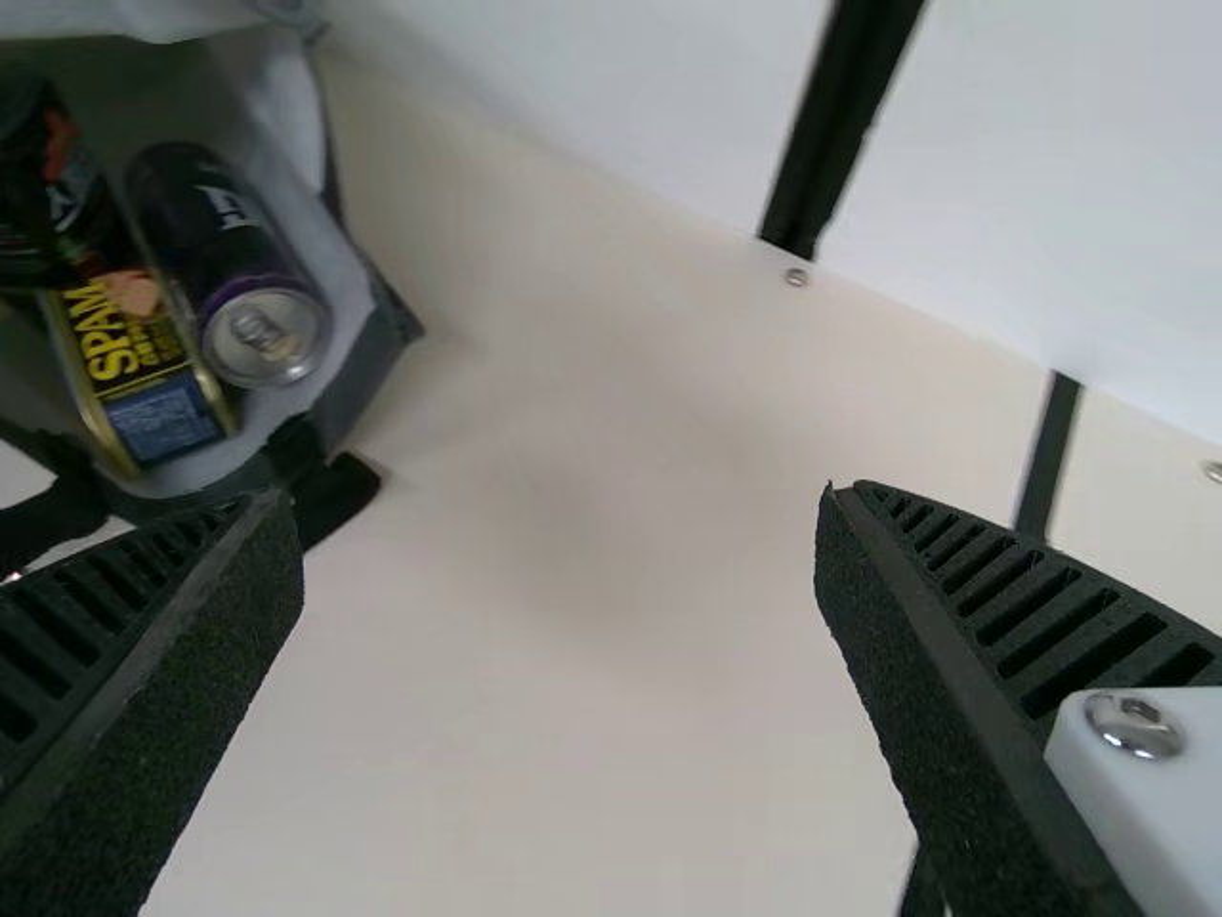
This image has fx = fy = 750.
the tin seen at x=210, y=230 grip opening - 5.3 centimeters
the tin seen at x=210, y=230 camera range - 34.8 centimeters
